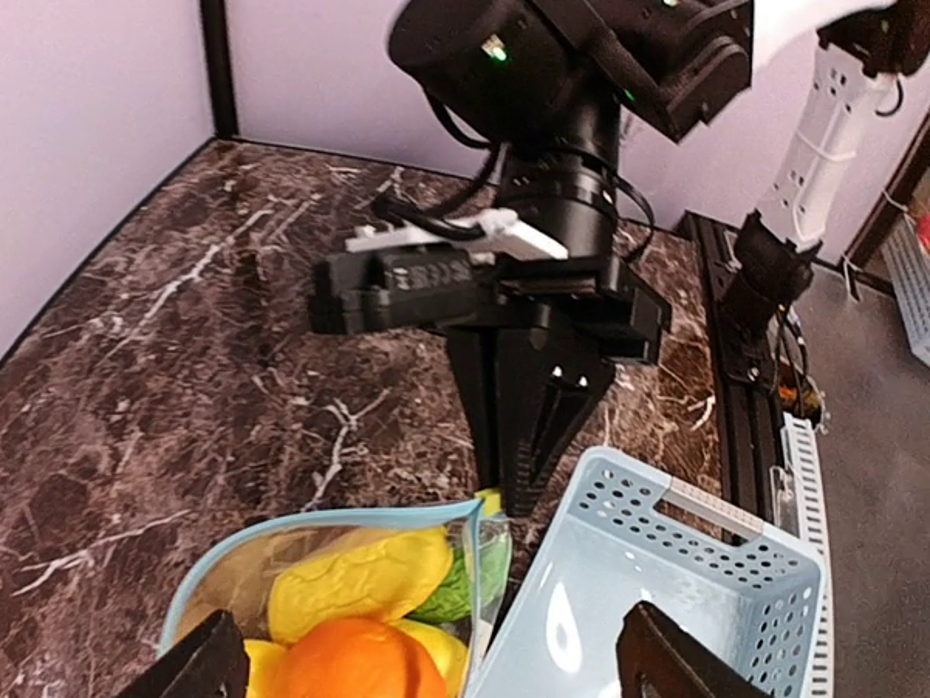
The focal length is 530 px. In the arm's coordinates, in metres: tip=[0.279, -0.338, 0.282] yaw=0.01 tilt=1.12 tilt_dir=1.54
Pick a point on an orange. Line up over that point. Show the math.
Orange: pixel (353, 672)
Where the gripper would land: (408, 689)
Gap right in the picture ≈ -0.022 m
Gap up in the picture ≈ 0.006 m
Picture right, in the arm's axes = (cos(yaw), sin(yaw)) = (cos(0.01), sin(0.01)) = (1.000, 0.010)
Picture up, in the arm's axes = (-sin(yaw), cos(yaw)) = (-0.010, 1.000)
Move = gap right × picture right + gap up × picture up = -0.022 × (1.000, 0.010) + 0.006 × (-0.010, 1.000) = (-0.022, 0.006) m
New position = tip + move = (0.279, -0.338) + (-0.022, 0.006) = (0.257, -0.332) m
Length of the move = √((-0.022)² + 0.006²) = 0.023 m
Lined up before the move (within 0.02 m)? 0.023 ≥ 0.02, so no
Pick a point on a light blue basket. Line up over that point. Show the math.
Light blue basket: pixel (746, 599)
Where the gripper would land: (408, 689)
Gap right in the picture ≈ 0.277 m
Gap up in the picture ≈ 0.055 m
Picture right, in the arm's axes = (cos(yaw), sin(yaw)) = (cos(0.01), sin(0.01)) = (1.000, 0.010)
Picture up, in the arm's axes = (-sin(yaw), cos(yaw)) = (-0.010, 1.000)
Move = gap right × picture right + gap up × picture up = 0.277 × (1.000, 0.010) + 0.055 × (-0.010, 1.000) = (0.276, 0.058) m
New position = tip + move = (0.279, -0.338) + (0.276, 0.058) = (0.555, -0.280) m
Length of the move = √(0.276² + 0.058²) = 0.282 m
Lined up before the move (within 0.02 m)? 0.282 ≥ 0.02, so no
